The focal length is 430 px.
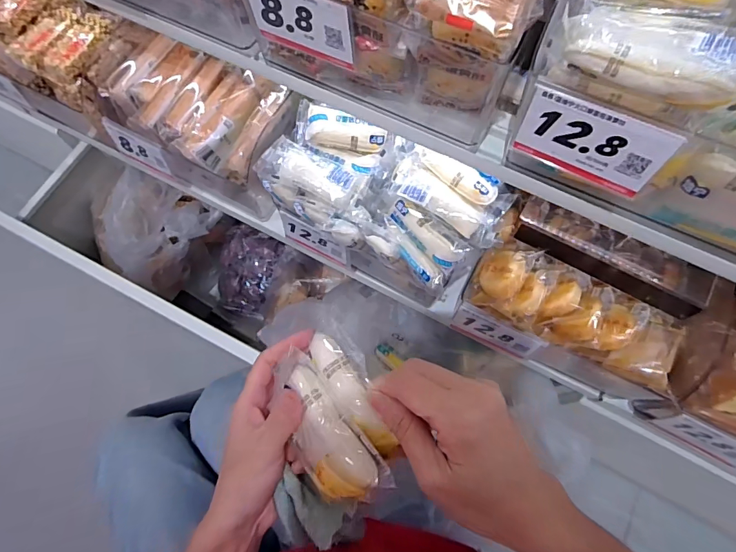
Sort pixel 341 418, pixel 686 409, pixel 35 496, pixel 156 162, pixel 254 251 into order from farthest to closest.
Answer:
pixel 35 496, pixel 254 251, pixel 156 162, pixel 686 409, pixel 341 418

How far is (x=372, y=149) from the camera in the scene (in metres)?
0.49

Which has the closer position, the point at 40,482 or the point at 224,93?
the point at 224,93

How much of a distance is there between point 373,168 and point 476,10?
241mm

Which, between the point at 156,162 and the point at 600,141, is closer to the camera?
the point at 600,141

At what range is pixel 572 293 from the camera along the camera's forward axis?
0.47 metres

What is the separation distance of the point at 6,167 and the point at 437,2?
1.72 meters

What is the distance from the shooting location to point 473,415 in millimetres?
238

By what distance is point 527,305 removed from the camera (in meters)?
0.47

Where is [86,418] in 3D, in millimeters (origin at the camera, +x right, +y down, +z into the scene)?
(-868, 439, 1338)

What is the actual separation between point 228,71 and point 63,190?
44.5 cm

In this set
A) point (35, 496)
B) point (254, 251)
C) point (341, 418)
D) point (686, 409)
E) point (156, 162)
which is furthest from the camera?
point (35, 496)

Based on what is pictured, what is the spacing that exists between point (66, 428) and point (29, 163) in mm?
890

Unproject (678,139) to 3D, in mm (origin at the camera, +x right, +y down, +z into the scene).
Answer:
(194, -85, 271)

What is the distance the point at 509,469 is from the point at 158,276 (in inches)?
30.38

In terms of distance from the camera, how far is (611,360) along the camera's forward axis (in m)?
0.47

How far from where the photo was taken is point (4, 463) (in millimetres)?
1184

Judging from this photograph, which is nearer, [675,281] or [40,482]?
[675,281]

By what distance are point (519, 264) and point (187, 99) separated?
474 mm

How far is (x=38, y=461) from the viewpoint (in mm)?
1223

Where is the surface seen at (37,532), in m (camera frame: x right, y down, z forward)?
(-0.901, 0.700, 1.182)

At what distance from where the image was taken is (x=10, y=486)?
3.896 ft

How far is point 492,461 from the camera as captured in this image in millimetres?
239
